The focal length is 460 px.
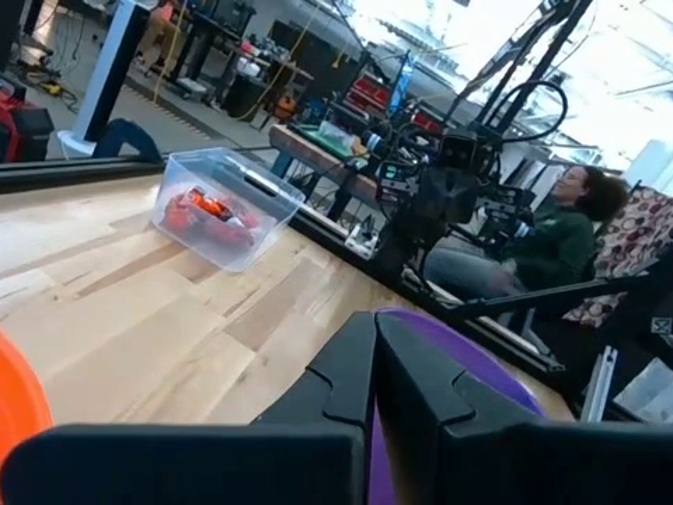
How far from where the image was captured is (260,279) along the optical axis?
53.7cm

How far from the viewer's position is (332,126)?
248.6 centimetres

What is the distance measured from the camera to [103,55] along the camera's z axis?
9.088 feet

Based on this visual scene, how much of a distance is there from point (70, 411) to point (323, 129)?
7.037 feet

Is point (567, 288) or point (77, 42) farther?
point (77, 42)

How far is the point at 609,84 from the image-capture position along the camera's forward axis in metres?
4.565

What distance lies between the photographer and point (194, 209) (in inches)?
19.74

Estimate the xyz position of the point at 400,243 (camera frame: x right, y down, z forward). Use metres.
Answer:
(0.105, -0.015, 0.751)

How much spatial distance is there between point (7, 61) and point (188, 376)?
373.7 cm

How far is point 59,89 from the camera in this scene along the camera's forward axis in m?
3.479

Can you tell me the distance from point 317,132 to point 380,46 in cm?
332.4

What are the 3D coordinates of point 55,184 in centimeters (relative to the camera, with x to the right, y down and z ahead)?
(-29.3, -7.1, 47.0)

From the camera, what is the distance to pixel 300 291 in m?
0.570

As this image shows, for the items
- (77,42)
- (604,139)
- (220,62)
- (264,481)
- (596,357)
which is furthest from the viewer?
(220,62)

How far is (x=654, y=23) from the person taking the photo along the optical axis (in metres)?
4.308

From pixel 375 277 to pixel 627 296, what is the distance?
39.8 centimetres

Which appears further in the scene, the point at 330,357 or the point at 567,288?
the point at 567,288

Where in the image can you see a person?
[555,240]
